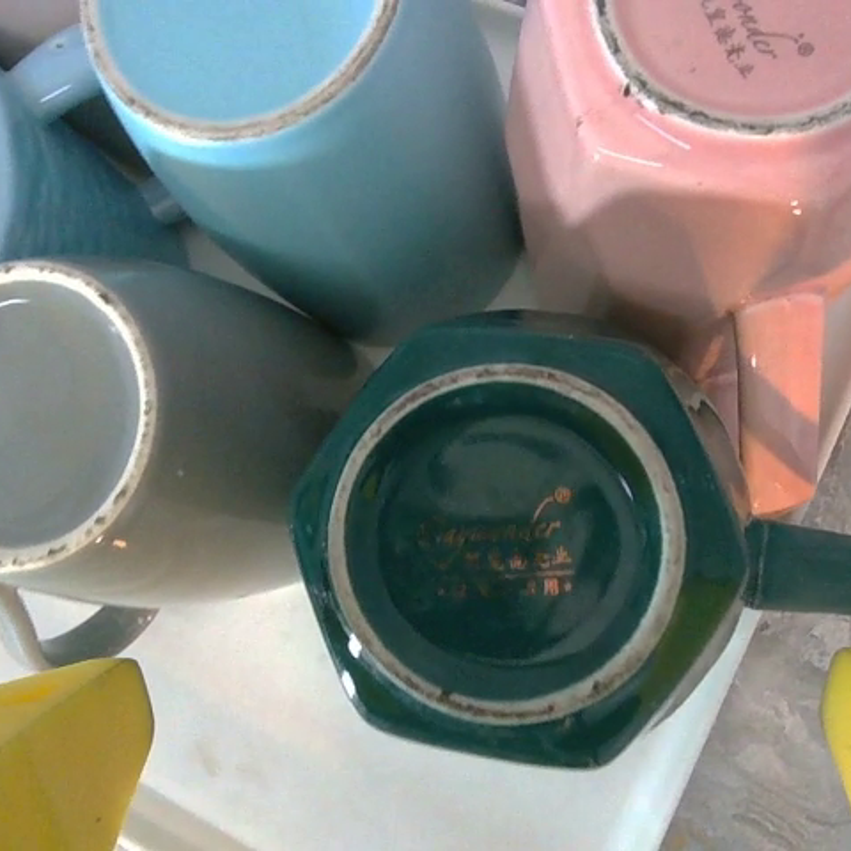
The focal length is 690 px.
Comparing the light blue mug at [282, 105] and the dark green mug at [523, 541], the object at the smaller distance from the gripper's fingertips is the dark green mug.
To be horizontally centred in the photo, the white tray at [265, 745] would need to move right.
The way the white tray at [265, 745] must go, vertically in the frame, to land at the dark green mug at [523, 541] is up.
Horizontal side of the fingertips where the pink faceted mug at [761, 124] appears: right
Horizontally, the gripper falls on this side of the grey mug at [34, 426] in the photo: right
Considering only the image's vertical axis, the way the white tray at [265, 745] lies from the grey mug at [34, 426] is down.
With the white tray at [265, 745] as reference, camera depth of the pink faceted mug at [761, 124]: closer.
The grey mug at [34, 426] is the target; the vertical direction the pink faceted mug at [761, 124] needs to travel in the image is down.
